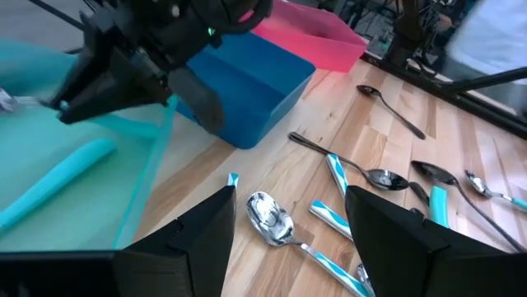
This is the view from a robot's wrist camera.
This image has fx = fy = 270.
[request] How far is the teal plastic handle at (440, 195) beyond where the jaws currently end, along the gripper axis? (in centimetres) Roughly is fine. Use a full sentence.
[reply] Along the gripper's pointing direction, the teal plastic handle at (440, 195) lies ahead of the fingertips by 21 cm.
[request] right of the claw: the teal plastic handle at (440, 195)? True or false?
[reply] true
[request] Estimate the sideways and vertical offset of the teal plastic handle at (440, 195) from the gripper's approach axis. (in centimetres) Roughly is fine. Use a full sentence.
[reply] To center the teal plastic handle at (440, 195) on the tool axis, the gripper moves 22 cm right and 12 cm down.
